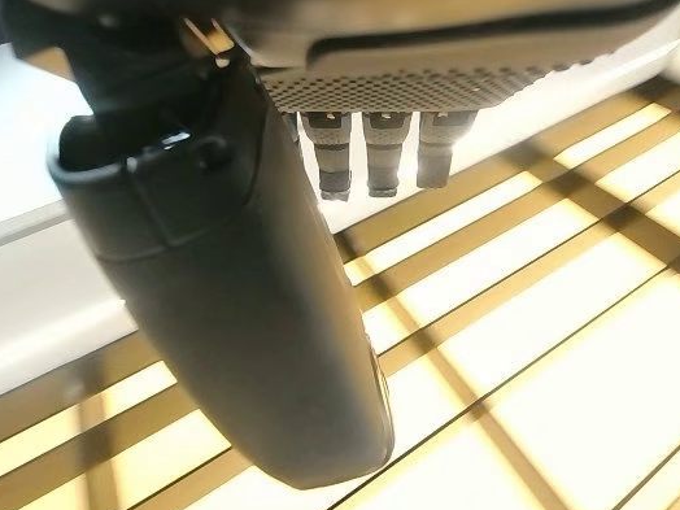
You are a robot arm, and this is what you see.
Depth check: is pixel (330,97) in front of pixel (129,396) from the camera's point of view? Yes.
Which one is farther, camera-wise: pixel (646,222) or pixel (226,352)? Pixel (646,222).
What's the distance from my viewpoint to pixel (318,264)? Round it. Approx. 6 centimetres.
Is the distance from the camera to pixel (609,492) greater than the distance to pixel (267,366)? Yes.
